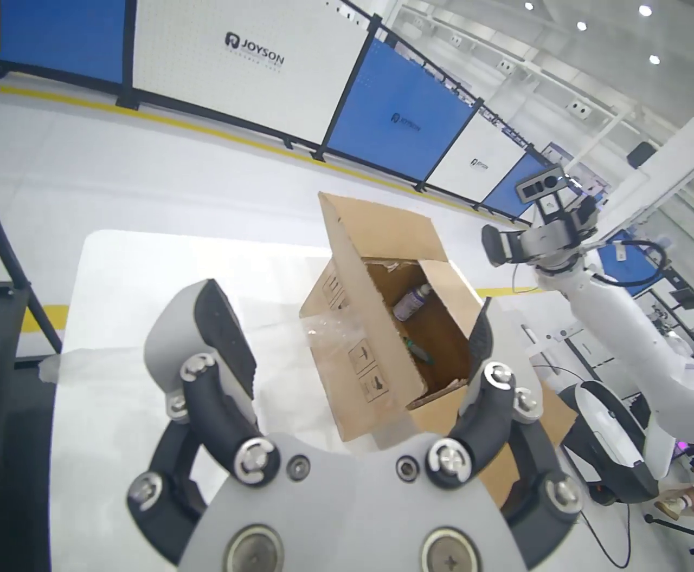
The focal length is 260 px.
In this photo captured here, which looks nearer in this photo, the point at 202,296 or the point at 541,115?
the point at 202,296

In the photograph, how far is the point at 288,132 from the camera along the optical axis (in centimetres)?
222.5

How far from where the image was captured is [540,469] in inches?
2.51

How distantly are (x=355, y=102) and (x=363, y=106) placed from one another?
0.295 ft

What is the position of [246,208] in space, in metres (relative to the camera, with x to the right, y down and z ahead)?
(-0.683, -0.493, 1.625)

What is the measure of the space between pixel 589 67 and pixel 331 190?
6201 millimetres

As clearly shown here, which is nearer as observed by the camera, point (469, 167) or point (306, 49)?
point (306, 49)

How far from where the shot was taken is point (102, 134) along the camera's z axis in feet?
4.651

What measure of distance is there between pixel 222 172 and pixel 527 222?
536.7cm

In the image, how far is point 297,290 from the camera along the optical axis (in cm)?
53.1

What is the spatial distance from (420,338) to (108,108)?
95.45 inches

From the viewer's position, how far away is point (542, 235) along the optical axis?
344 mm

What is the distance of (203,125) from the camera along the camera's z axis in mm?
1944

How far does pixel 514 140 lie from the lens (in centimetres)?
322.0

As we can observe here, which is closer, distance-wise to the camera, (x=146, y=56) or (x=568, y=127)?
(x=146, y=56)

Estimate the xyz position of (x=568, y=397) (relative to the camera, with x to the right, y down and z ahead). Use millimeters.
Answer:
(1385, 728, 1604)

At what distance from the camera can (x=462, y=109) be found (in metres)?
2.631

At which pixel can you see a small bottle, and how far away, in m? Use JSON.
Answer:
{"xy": [412, 299], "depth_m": 0.553}
